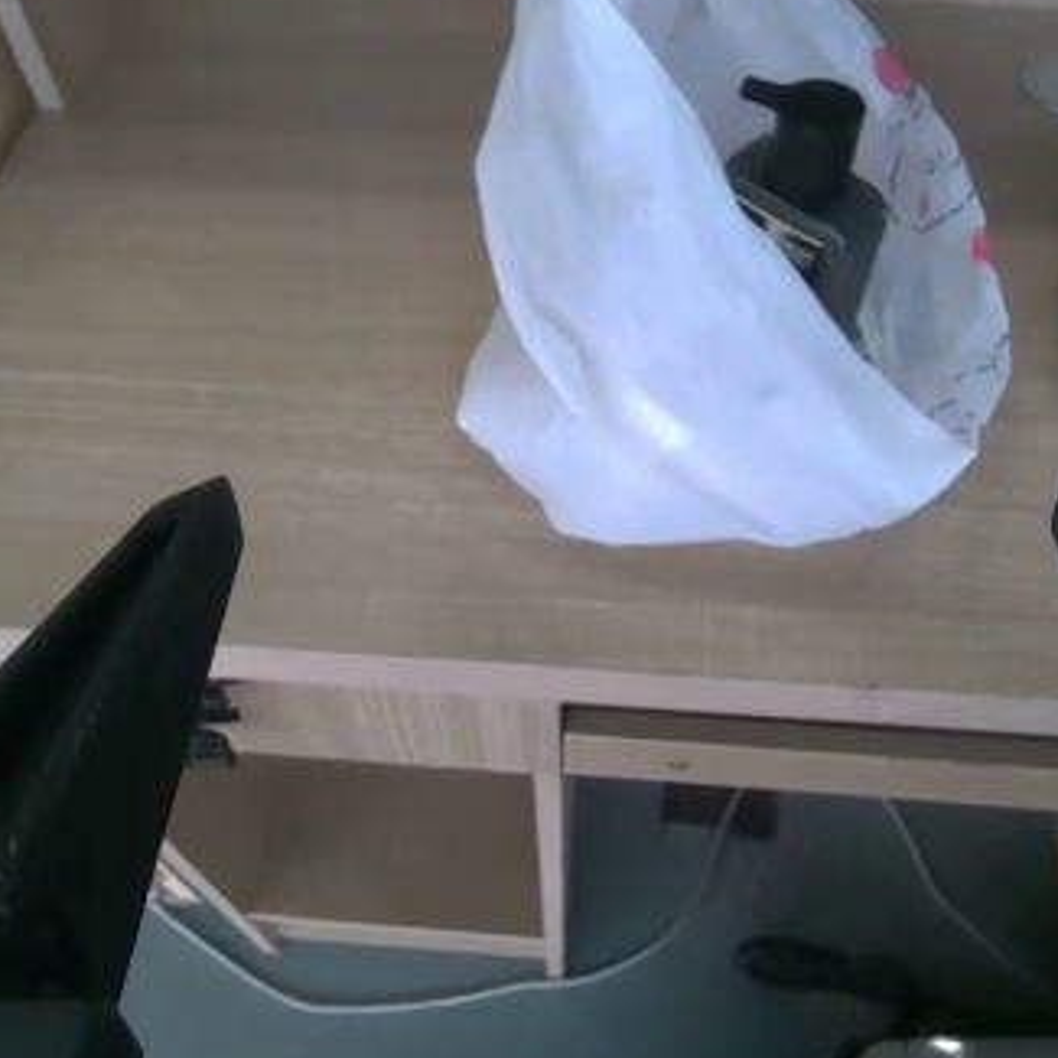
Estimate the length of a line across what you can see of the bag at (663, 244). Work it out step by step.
Physical size ≈ 21.3 cm
Edges: (489, 241), (987, 251)
Size in pixels = sqrt((987 - 489)^2 + (251 - 241)^2) = 498 px
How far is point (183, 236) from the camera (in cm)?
53.4
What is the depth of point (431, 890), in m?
0.94
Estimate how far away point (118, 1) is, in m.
0.64
